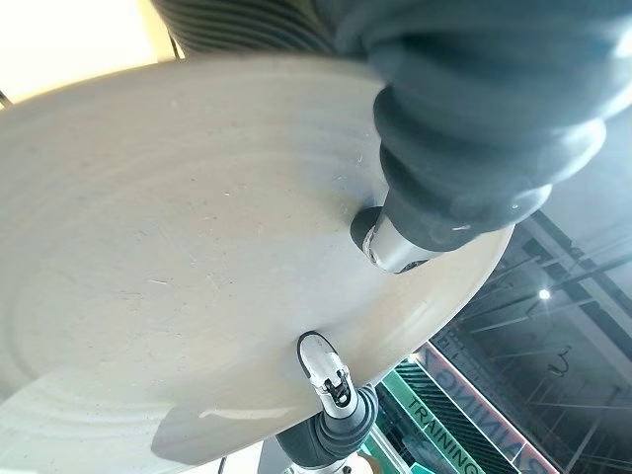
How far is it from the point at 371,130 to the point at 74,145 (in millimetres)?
81

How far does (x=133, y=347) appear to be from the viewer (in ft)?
0.41

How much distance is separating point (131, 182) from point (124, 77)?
27mm

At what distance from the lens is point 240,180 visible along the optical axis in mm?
99

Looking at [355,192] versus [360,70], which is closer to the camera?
[360,70]

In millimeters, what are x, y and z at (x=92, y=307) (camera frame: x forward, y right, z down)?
(106, -79, 18)

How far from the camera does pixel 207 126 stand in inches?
3.27

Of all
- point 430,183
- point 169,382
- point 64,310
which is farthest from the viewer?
point 169,382

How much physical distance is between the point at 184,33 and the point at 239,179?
3.9 cm

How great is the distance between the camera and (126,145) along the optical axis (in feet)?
0.26

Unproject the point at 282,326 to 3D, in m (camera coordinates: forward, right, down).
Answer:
(0.160, -0.021, 0.037)

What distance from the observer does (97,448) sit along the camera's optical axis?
0.471 feet

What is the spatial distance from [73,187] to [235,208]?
0.04m

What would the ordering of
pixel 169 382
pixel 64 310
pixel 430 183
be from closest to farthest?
pixel 430 183 < pixel 64 310 < pixel 169 382

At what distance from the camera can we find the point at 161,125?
3.10 inches

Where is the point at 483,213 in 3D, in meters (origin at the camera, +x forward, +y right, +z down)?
(0.073, 0.038, -0.010)

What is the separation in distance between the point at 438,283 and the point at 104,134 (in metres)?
0.17

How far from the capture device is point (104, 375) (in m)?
0.13

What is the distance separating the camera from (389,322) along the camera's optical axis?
200mm

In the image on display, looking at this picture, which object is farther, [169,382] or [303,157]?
[169,382]

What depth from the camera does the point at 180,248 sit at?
10.7 cm

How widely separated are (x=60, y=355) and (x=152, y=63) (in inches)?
4.17
